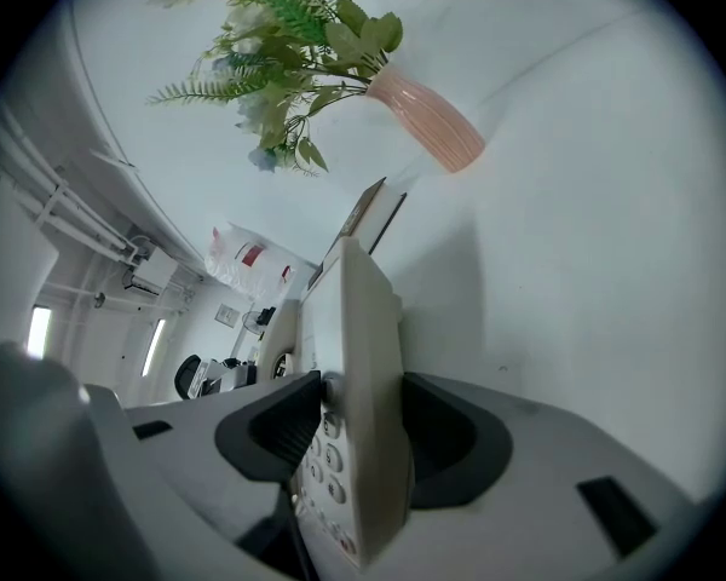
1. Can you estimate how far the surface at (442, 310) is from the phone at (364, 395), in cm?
7.9 centimeters
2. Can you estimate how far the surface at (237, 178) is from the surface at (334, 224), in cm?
39.3 centimeters
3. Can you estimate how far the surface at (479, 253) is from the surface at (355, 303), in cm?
9.5 centimeters
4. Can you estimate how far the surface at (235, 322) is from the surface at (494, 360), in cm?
558.0 centimeters
